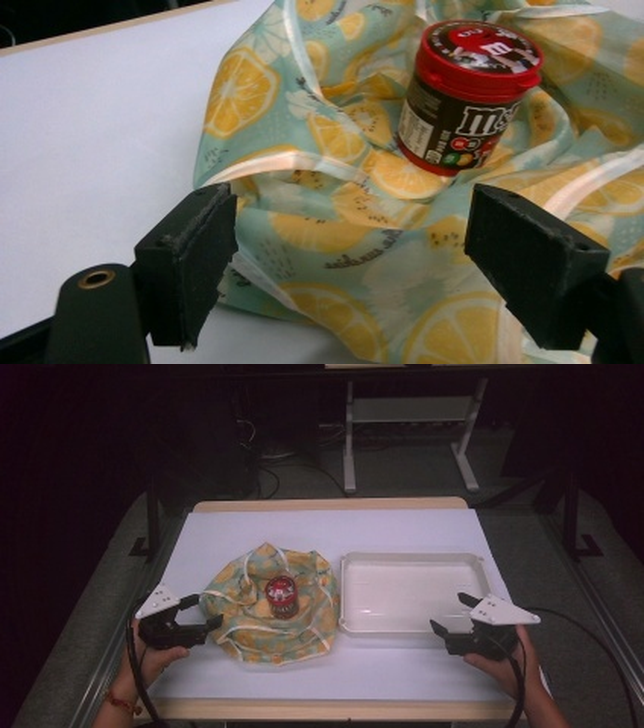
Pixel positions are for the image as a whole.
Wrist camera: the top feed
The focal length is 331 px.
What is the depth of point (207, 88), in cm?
27.2
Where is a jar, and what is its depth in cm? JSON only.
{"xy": [465, 94], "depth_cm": 17.0}
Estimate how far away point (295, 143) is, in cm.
13.5
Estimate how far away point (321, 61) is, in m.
0.195
